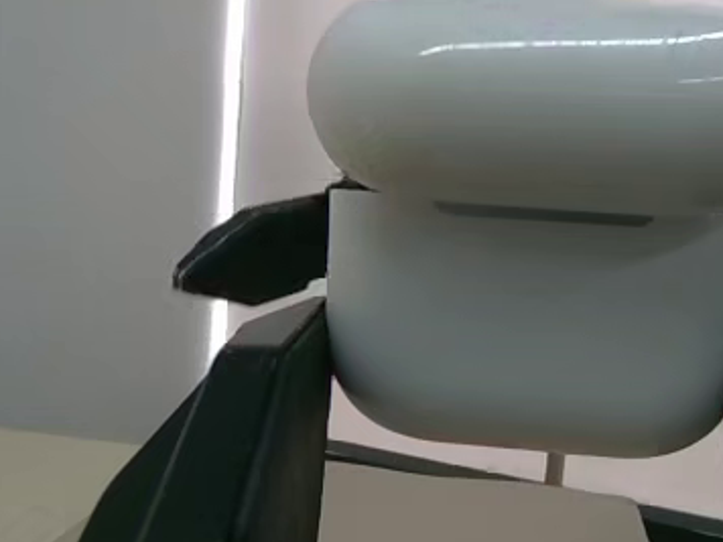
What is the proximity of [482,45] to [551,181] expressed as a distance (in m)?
0.014

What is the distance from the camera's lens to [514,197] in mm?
79

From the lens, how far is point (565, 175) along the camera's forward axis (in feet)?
0.245

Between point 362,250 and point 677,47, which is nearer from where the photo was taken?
point 677,47

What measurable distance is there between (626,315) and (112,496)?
0.176 ft

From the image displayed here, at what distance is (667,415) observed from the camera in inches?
3.37

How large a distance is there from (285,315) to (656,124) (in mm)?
49

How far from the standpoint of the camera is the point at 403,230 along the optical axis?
8.8 centimetres

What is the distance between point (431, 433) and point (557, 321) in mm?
21

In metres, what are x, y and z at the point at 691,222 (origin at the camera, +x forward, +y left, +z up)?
(0.081, -0.035, 0.005)

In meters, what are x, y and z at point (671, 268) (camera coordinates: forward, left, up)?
(0.082, -0.033, 0.000)

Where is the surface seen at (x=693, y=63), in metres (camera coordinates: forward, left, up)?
(0.069, -0.030, 0.019)

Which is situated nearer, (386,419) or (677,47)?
(677,47)

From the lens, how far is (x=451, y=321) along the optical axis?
0.292 feet

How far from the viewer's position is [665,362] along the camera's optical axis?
8.5 centimetres

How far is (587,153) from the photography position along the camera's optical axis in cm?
7.2

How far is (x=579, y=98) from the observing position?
0.071m

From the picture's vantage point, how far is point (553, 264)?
0.279ft

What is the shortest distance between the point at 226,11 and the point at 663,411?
1.152m

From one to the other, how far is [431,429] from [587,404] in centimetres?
1.9
